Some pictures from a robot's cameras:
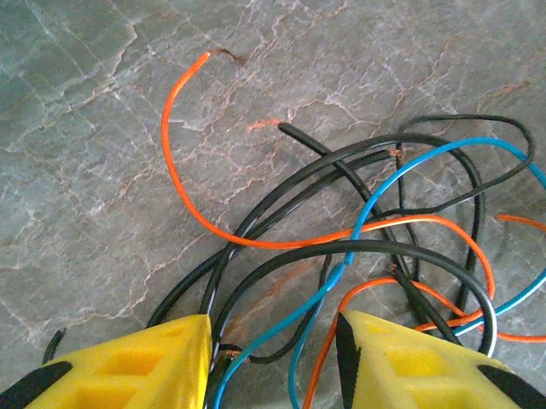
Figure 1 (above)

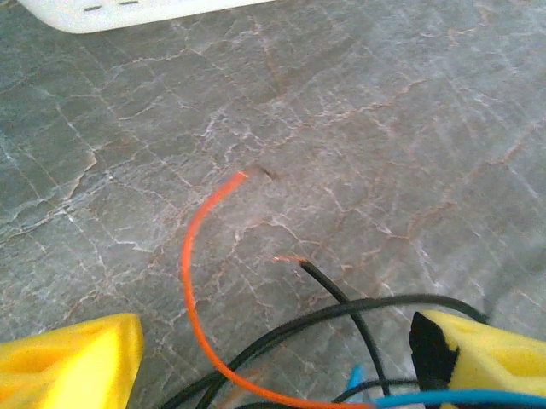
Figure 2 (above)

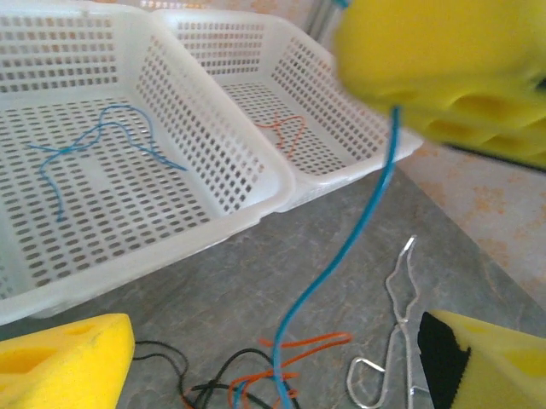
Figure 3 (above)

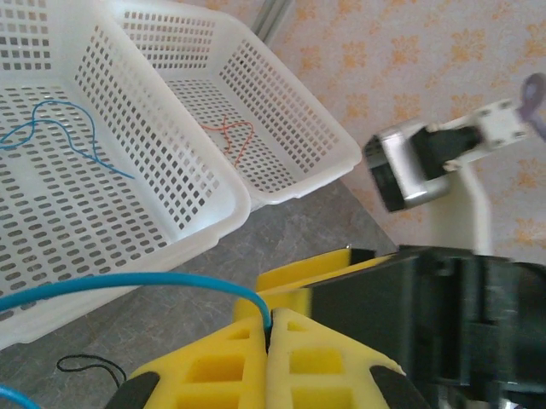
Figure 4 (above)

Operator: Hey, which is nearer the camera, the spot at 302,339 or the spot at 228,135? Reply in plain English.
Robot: The spot at 302,339.
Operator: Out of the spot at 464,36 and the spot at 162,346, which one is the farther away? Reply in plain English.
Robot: The spot at 464,36 is further.
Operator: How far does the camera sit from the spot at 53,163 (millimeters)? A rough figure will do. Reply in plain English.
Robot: I'd say 351 mm.
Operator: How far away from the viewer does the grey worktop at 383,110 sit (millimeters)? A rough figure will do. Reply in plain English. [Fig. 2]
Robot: Roughly 156 mm from the viewpoint.
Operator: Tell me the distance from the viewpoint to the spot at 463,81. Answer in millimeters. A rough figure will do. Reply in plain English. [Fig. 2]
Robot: About 174 mm from the camera.
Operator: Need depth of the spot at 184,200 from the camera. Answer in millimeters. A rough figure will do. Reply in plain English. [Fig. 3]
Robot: Its depth is about 380 mm.
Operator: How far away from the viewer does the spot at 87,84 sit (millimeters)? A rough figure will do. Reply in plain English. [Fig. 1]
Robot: 105 mm.
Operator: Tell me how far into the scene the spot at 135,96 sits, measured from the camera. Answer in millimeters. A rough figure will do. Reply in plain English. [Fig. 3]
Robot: About 460 mm from the camera.
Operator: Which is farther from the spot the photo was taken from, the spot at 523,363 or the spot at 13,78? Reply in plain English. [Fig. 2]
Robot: I think the spot at 13,78.
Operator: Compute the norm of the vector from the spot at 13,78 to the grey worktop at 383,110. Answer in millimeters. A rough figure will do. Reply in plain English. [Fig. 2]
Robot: About 148 mm apart.
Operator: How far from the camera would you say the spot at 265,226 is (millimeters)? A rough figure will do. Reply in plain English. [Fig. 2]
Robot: 128 mm.
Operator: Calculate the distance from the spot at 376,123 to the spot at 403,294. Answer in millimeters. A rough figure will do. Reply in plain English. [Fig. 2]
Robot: Roughly 76 mm.
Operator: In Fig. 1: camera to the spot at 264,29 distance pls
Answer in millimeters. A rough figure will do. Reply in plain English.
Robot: 116 mm or so.
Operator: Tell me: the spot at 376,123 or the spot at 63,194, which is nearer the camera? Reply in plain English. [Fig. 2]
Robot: Pretty sure it's the spot at 63,194.
